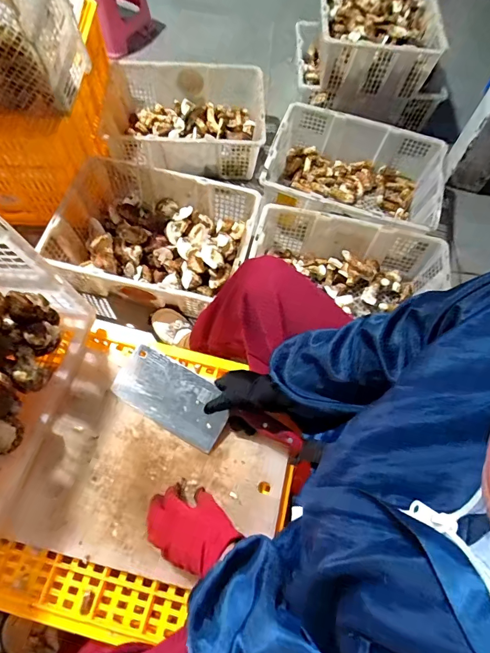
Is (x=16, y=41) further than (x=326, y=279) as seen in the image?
No

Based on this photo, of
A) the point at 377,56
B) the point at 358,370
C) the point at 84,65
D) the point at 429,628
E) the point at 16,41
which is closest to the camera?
the point at 429,628

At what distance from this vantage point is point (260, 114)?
1.143 m

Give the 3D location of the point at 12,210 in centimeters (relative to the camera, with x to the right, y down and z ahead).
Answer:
(-62.2, -31.0, 105.2)

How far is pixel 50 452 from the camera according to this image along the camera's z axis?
0.588 meters

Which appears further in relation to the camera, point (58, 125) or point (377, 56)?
point (377, 56)

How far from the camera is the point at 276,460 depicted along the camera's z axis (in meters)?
0.605

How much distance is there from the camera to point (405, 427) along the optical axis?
0.279 metres

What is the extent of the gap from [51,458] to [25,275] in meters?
0.270

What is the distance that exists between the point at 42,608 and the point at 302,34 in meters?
1.494

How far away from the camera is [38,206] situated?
104.6 cm

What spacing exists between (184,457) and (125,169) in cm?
77.6

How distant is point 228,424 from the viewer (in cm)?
61.1

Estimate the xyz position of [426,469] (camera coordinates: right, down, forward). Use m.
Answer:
(0.115, 0.091, 0.255)

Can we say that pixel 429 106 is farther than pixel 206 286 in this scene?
Yes

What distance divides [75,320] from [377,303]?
2.368 feet

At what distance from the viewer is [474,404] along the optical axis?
238 mm

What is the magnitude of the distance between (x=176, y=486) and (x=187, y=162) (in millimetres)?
903

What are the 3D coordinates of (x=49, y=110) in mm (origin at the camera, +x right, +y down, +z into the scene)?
(-428, -473, 856)

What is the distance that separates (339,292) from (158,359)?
56.7 centimetres

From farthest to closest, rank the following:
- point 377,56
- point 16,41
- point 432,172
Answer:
point 432,172 > point 377,56 > point 16,41

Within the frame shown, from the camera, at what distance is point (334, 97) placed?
3.847ft

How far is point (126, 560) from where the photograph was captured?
0.543 metres
